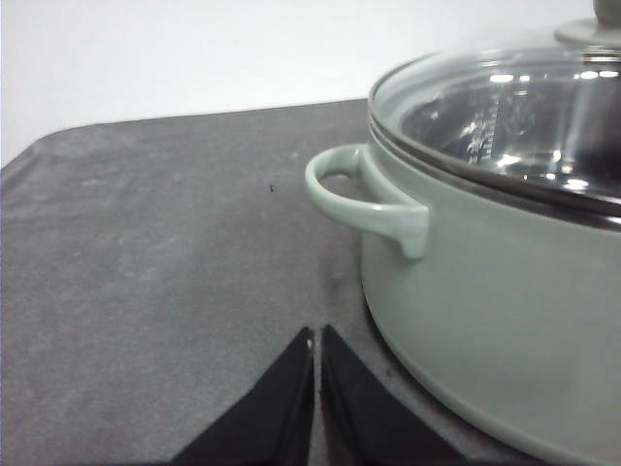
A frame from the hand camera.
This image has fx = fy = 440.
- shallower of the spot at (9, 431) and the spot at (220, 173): The spot at (9, 431).
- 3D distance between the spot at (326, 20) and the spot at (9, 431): 61.3 cm.
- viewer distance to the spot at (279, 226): 40.9 cm.
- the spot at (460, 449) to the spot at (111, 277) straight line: 28.9 cm.
